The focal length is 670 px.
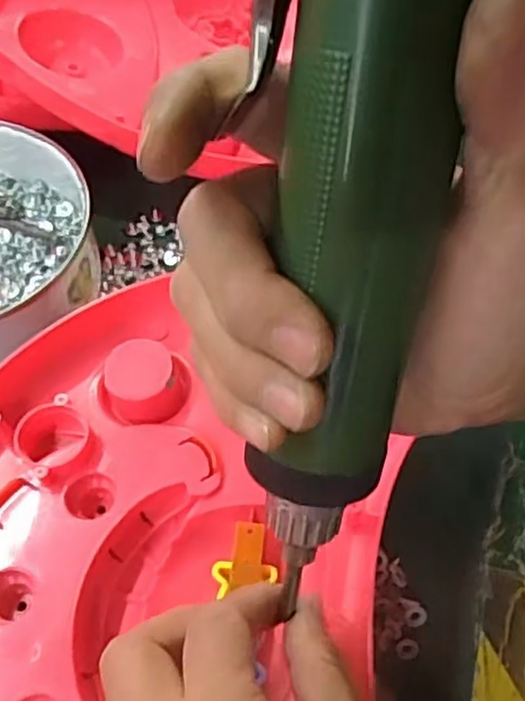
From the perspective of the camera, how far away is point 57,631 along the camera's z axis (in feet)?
0.852

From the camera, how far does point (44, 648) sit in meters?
0.256

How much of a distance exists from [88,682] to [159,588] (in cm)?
4.5

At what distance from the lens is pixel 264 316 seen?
15.7 cm

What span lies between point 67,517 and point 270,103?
0.637 ft

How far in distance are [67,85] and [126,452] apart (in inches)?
7.90

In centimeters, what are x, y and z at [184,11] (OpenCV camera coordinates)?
(-4.5, -20.4, 44.3)

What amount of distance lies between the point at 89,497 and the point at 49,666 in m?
0.075

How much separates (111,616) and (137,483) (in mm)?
57

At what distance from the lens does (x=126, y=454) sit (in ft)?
0.995

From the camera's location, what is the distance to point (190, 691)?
7.33 inches

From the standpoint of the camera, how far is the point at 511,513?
1.036 feet

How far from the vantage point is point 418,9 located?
5.26 inches

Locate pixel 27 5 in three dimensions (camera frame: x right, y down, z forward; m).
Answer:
(-0.127, -0.185, 0.402)

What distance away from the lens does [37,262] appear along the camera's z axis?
39.0cm

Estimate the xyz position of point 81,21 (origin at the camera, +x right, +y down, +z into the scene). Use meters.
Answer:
(-0.102, -0.184, 0.418)

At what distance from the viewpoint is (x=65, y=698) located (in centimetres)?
24.5
